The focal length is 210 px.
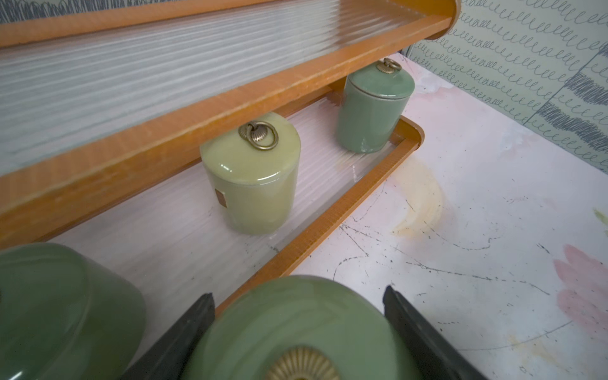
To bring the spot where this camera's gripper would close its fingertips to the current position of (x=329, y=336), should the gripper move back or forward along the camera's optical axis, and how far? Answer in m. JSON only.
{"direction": "back", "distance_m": 0.031}

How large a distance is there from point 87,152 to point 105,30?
0.121 m

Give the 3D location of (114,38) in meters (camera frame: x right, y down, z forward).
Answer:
(-0.121, -0.090, 0.139)

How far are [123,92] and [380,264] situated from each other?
246mm

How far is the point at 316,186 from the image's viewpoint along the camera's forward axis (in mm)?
274

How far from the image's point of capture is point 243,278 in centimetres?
20.2

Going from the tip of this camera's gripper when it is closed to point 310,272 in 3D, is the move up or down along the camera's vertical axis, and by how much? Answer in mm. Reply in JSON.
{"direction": "down", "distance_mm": 33}

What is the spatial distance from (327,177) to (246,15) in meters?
0.183

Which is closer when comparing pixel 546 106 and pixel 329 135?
pixel 329 135

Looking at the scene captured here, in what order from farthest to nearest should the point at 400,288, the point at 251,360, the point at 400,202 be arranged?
the point at 400,202 → the point at 400,288 → the point at 251,360

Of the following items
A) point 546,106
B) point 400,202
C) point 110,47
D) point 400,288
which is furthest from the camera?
point 546,106

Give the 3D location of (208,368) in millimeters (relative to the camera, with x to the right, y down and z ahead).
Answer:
(-26, 50, 62)

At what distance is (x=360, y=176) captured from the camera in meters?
0.292

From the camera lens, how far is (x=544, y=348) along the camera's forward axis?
0.197 m

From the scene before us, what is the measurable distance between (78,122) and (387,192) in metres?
0.290

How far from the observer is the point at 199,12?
0.174 meters

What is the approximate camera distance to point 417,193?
0.290 m

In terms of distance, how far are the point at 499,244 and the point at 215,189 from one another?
1.066 feet

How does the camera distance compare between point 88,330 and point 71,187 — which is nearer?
point 71,187

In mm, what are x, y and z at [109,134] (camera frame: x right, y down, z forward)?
(-78, -19, 88)

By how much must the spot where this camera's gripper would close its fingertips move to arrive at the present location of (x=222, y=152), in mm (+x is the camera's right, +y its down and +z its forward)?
(-56, -72, 58)

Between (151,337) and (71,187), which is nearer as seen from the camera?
(71,187)

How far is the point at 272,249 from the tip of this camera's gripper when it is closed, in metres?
0.131

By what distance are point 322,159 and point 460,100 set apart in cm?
35.7

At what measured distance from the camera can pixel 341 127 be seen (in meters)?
0.291

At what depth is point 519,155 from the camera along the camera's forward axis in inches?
14.07

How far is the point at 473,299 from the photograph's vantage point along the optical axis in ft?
0.710
